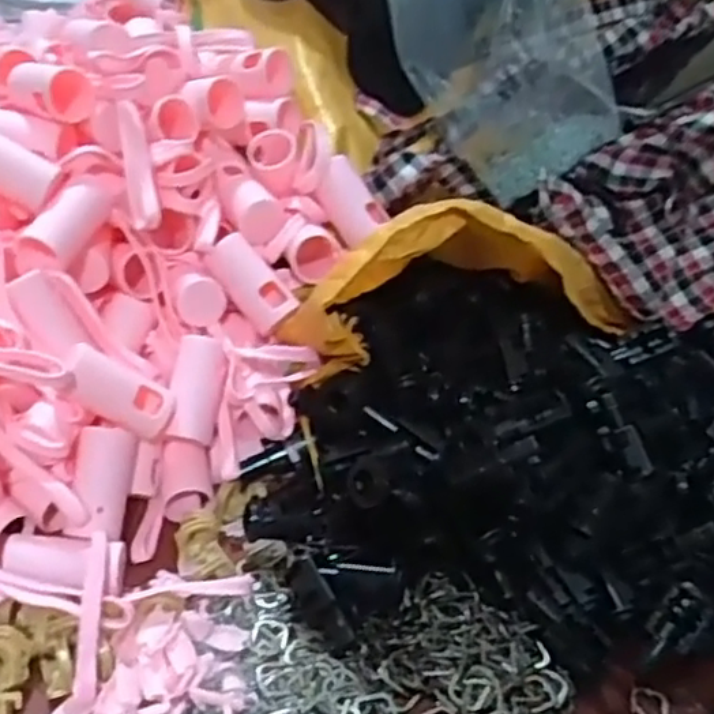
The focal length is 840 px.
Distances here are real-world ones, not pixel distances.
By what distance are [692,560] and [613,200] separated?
0.294m

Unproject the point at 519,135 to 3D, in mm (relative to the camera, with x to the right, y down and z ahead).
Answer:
(120, -166, 659)

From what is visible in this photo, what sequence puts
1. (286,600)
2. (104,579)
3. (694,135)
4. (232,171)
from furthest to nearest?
(694,135) → (232,171) → (286,600) → (104,579)

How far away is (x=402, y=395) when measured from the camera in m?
0.517

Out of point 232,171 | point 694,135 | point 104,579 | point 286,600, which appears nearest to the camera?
point 104,579

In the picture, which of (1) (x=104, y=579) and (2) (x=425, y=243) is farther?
(2) (x=425, y=243)

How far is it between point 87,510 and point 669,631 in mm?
323

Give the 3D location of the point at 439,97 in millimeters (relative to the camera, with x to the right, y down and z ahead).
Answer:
(55, -179, 602)

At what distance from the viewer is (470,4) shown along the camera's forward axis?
0.579 metres

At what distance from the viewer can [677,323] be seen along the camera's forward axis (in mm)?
635

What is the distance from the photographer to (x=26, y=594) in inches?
16.02

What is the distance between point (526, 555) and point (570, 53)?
1.335 ft

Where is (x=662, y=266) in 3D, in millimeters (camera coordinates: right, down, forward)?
(226, -66, 660)

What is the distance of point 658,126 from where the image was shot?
2.206 feet

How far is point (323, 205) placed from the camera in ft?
1.798

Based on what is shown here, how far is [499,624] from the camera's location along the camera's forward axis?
1.498 ft

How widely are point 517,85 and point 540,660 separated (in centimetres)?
40.2

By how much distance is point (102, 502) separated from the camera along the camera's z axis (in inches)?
17.49

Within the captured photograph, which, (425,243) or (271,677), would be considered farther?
(425,243)

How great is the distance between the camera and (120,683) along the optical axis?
0.399 m

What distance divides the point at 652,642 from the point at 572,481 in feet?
0.307

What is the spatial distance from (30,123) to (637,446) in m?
0.406

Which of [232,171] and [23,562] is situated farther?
[232,171]
